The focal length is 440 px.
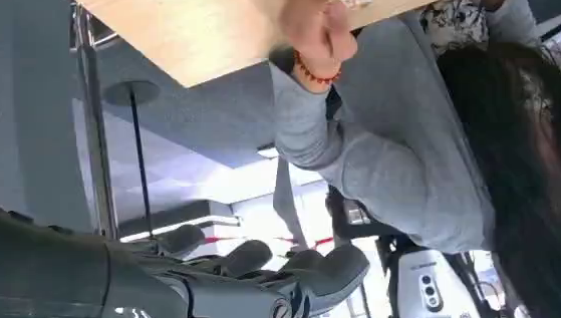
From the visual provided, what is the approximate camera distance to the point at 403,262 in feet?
5.660

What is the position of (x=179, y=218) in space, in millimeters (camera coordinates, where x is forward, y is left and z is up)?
(5113, 1223, -710)

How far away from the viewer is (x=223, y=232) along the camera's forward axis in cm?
545.7

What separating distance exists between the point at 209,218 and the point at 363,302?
12.277ft

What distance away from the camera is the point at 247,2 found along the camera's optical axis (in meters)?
0.463

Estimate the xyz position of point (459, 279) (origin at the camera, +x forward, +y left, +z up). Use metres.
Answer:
(1.646, -0.644, -0.439)

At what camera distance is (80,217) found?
104.2 cm

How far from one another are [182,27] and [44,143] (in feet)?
2.392

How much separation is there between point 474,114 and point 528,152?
0.088 meters

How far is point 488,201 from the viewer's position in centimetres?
64.1

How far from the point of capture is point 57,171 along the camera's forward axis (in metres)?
1.027

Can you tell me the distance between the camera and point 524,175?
63.5 centimetres

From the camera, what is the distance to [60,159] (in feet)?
3.435

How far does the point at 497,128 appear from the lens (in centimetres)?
65.6

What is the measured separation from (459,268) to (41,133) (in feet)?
4.877

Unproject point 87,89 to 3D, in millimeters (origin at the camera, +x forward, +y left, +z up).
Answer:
(1450, 672, 241)

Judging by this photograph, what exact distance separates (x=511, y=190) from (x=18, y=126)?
100.7 centimetres

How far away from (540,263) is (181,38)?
1.820ft
